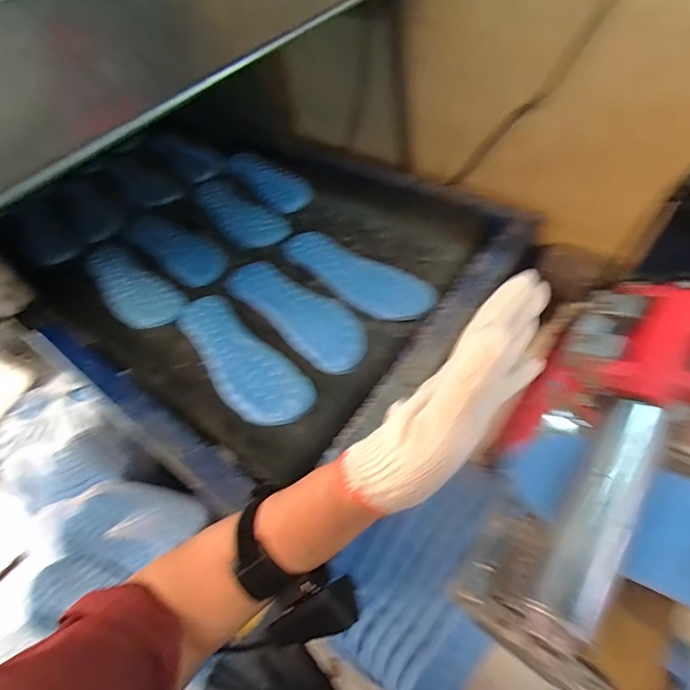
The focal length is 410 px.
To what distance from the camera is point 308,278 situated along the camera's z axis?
24.06 inches

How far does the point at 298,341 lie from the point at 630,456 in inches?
14.79

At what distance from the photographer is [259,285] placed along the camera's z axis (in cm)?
60.8

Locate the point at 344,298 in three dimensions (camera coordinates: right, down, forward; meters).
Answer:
(0.000, -0.065, 0.577)

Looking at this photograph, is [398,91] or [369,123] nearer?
[398,91]

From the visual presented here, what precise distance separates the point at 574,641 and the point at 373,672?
25.2 cm

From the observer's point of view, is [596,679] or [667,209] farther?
[667,209]

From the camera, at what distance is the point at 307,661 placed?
0.461 metres

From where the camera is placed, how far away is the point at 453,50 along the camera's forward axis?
0.561 metres

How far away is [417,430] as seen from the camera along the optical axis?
0.736ft

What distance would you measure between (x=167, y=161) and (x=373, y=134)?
423 millimetres

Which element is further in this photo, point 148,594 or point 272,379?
point 272,379

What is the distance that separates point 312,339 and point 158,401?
0.689 feet

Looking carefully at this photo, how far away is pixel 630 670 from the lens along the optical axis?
24.8cm

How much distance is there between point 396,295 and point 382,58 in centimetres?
37.2

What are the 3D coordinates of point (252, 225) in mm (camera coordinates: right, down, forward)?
(-157, -203, 698)

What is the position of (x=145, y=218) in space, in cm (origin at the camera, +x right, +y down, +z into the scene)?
(-36.3, -22.9, 74.6)

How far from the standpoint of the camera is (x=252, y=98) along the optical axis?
83.4 centimetres

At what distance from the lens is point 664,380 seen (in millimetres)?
299

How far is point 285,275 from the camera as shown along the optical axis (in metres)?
0.620

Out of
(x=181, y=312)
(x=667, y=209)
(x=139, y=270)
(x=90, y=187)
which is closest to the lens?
(x=667, y=209)

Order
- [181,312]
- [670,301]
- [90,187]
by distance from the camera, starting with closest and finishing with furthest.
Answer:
[670,301] < [181,312] < [90,187]

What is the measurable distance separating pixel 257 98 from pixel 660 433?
89.0 cm
